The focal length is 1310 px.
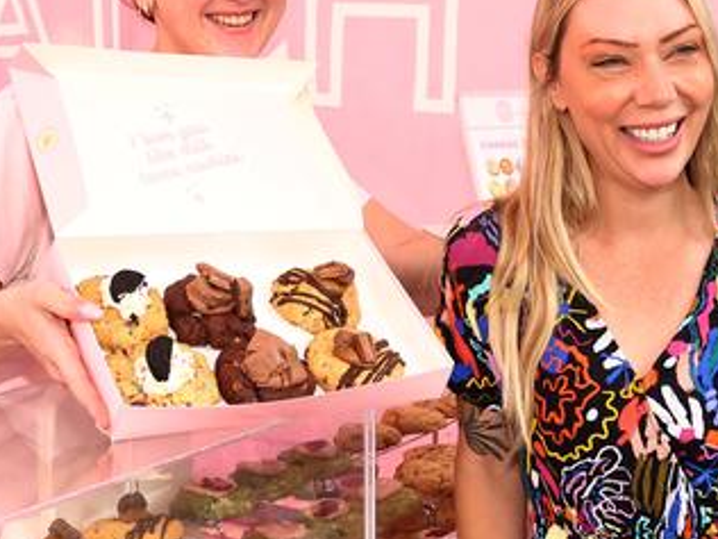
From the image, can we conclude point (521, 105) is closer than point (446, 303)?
No

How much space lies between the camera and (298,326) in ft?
5.10

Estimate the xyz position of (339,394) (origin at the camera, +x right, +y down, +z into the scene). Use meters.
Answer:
(-0.02, 0.14, 1.45)

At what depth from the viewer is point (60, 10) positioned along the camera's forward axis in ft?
12.9

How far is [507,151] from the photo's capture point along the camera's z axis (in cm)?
219

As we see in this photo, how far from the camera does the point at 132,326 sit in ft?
4.63

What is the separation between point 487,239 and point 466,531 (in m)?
0.38

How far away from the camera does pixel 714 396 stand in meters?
1.51

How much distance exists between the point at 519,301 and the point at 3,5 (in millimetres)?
2908

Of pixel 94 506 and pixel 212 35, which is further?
pixel 212 35

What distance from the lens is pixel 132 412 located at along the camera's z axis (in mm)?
1304

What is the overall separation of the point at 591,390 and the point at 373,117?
2.06m

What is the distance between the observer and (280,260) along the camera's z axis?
1650mm

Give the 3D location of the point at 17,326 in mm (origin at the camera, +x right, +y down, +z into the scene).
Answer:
(-371, 62, 1417)

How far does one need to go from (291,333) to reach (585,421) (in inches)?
14.3

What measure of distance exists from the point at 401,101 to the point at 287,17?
15.9 inches

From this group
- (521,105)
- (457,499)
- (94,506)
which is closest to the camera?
(94,506)

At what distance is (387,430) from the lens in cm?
198

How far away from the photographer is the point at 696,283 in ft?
5.15

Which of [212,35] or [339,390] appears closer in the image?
[339,390]

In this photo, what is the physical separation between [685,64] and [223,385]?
26.5 inches

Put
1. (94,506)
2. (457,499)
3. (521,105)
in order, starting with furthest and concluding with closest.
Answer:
(521,105)
(457,499)
(94,506)

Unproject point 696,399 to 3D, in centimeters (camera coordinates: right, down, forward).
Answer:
(39, 15, 151)
